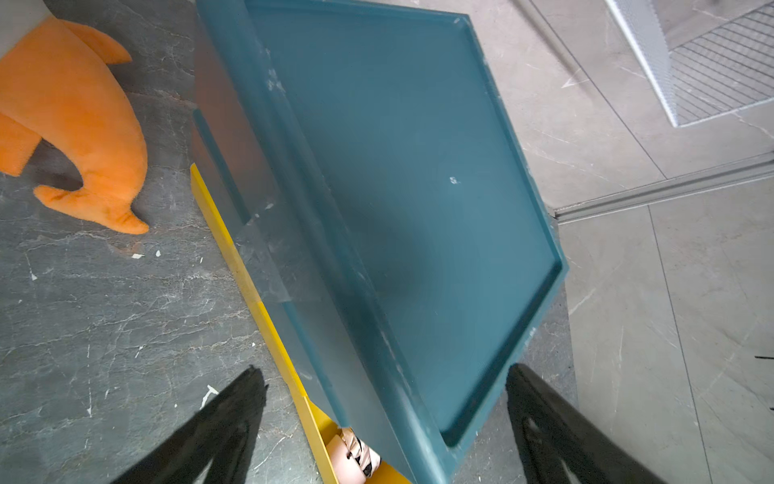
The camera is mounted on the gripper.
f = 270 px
**Question:** Robot, is the orange plush toy under 180 mm from your finger tips?
**Answer:** nope

